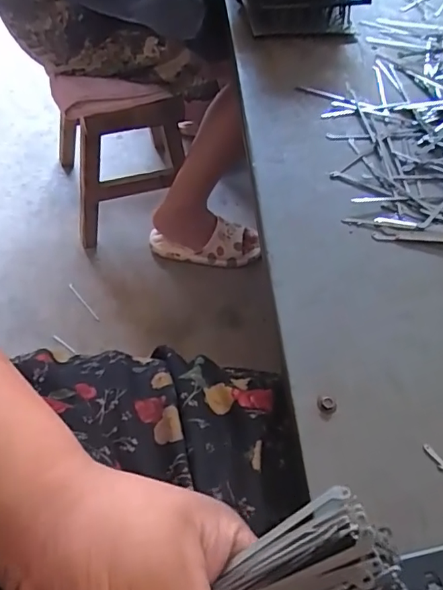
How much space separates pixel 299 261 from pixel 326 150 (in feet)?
0.493

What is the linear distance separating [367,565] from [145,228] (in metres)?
0.989

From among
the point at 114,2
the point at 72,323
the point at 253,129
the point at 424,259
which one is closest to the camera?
the point at 424,259

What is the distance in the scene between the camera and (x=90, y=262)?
1060mm

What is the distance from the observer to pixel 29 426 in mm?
230

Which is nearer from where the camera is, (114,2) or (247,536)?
(247,536)

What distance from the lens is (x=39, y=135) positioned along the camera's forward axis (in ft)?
4.056

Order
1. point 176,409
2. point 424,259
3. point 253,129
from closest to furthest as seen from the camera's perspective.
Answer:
1. point 176,409
2. point 424,259
3. point 253,129

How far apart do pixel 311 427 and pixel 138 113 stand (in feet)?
2.168

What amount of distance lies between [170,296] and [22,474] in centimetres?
80.9

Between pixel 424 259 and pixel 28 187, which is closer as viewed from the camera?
pixel 424 259

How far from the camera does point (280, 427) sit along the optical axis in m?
0.400

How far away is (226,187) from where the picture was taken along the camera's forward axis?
1126mm

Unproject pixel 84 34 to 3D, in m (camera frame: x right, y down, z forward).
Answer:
(-0.206, -0.394, 0.751)

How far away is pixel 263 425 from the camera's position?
401 millimetres

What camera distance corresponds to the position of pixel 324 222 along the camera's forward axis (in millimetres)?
471

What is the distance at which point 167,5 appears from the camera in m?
0.793

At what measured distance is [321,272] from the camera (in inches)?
17.30

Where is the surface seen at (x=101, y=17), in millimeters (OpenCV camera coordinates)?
(-177, -411, 734)

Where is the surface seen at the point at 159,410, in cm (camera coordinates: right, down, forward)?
(-4.8, 9.0, 40.6)

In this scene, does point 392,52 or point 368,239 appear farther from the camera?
point 392,52

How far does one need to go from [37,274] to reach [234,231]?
1.342ft

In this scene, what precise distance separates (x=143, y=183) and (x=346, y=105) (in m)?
0.526
